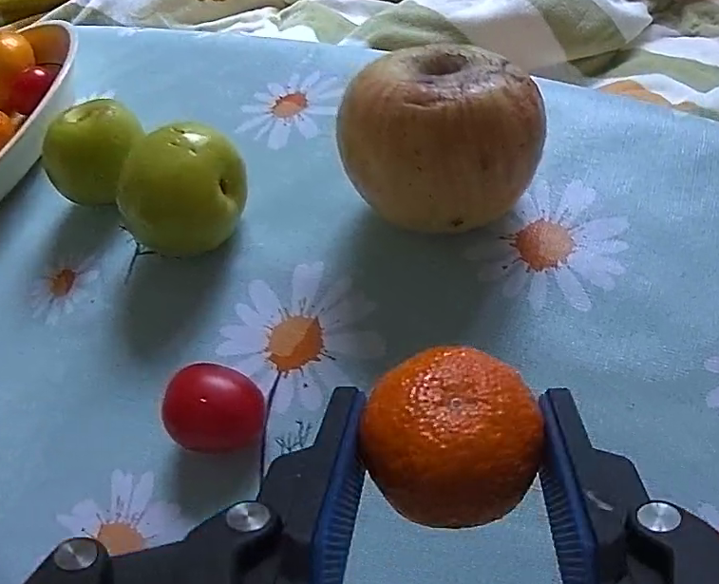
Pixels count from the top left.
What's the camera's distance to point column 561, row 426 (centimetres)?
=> 9.9 centimetres
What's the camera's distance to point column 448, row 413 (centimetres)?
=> 10.5 centimetres
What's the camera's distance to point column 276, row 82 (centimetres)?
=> 29.4 centimetres
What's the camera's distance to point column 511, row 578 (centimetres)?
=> 15.0 centimetres
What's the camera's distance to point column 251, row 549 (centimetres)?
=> 7.8 centimetres
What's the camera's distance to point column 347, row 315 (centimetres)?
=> 20.9 centimetres
